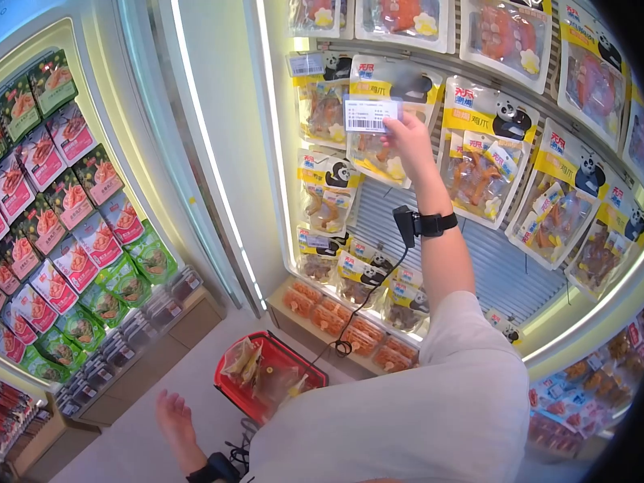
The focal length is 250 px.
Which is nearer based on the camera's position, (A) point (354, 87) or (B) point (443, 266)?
(B) point (443, 266)

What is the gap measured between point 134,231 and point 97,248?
0.717ft

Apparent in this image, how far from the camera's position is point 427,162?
345mm

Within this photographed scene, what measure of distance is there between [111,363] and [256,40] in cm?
166.3

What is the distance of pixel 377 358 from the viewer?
3.339ft

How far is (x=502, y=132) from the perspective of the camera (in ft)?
1.23

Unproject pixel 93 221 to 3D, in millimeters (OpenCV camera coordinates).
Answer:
(-980, -84, 732)

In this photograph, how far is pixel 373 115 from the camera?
364 mm

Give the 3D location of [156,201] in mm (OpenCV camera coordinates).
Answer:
(-899, -220, 1128)

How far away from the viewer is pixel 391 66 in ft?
1.45

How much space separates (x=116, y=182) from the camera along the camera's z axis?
0.78 m

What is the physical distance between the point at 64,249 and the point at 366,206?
1331 mm

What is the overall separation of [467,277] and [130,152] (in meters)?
1.28

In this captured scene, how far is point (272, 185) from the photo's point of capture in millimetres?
894

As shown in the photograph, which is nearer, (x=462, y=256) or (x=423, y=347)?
(x=423, y=347)

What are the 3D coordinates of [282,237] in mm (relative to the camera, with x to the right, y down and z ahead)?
(-180, -18, 1121)

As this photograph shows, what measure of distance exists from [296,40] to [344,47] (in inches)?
8.70

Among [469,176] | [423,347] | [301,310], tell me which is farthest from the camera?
[301,310]

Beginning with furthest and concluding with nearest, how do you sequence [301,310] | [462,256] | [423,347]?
[301,310], [462,256], [423,347]

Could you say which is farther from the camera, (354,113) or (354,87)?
(354,87)

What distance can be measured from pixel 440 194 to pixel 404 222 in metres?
0.08

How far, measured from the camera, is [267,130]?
71.0cm

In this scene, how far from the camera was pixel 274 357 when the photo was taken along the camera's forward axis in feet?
4.44
